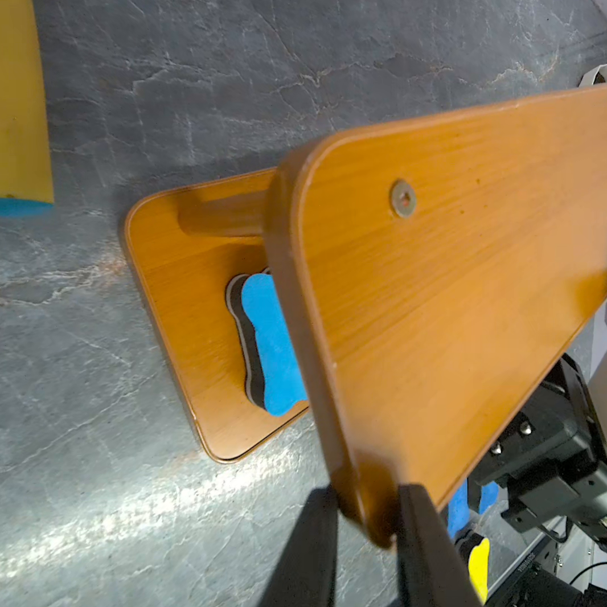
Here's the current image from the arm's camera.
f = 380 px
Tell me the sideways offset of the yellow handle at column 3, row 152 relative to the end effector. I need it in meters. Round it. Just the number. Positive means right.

-0.12

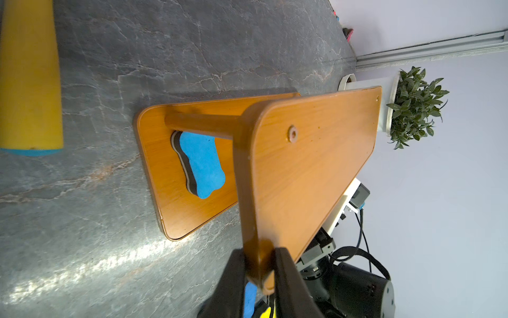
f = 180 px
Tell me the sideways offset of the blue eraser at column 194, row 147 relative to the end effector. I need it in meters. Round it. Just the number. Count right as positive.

-0.06

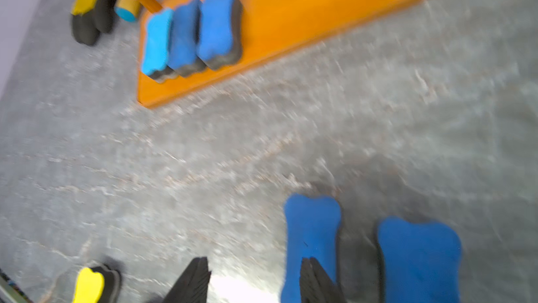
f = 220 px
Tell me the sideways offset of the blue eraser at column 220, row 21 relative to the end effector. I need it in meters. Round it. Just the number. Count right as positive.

-0.03

